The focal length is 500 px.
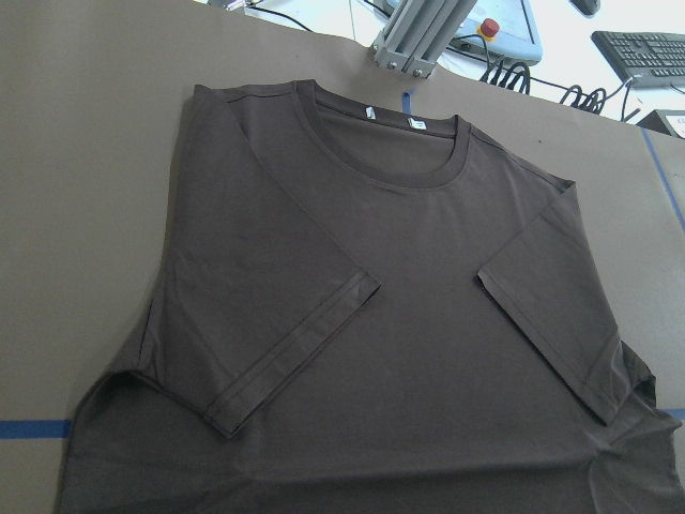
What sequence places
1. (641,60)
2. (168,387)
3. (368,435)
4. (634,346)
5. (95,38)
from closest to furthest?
(168,387)
(368,435)
(95,38)
(634,346)
(641,60)

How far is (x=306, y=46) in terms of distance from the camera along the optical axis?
0.518m

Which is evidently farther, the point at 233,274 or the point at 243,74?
the point at 243,74

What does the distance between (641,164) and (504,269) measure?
33.5 centimetres

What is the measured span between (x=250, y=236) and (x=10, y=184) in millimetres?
168

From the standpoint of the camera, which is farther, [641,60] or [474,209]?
[641,60]

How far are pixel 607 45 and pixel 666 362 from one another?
2.382 feet

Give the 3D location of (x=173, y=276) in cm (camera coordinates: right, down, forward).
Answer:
(-12.1, 1.2, 35.5)

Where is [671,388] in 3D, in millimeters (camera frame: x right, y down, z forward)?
(327, 128, 494)

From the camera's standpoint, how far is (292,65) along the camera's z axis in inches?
19.65

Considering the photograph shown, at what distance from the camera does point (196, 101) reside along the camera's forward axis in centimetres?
43.2

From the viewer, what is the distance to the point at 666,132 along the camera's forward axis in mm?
795

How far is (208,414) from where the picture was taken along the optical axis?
1.054 feet

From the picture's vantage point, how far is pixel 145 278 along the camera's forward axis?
1.138ft

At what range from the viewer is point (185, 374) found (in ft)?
1.074

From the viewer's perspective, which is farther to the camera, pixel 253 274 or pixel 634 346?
pixel 634 346

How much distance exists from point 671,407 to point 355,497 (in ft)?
1.134

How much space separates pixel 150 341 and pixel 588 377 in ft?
1.236

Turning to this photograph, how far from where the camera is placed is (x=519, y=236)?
509 millimetres

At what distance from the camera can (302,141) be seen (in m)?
0.458

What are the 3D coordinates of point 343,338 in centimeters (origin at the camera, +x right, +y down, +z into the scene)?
(0.0, 6.1, 38.3)

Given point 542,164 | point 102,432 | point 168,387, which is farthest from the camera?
point 542,164

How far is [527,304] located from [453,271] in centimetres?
8.0
